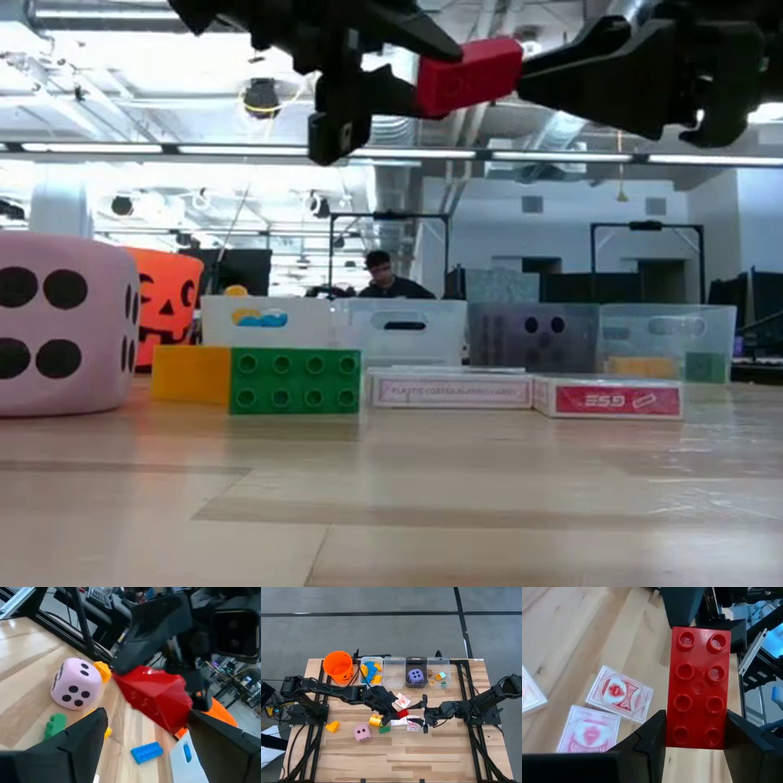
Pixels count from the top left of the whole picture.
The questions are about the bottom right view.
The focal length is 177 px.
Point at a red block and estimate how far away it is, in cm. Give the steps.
Location: (698, 688)
Endpoints: (694, 748), (702, 628)
Size in the image = sqrt((702 - 694)^2 + (748 - 628)^2) = 120 px
True size ≈ 6.3 cm
Distance = focal length * true size / size in the image = 177 * 6.3 / 120 = 9.3 cm
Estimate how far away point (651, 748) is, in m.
0.06
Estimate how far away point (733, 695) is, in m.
0.47
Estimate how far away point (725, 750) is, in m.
0.09
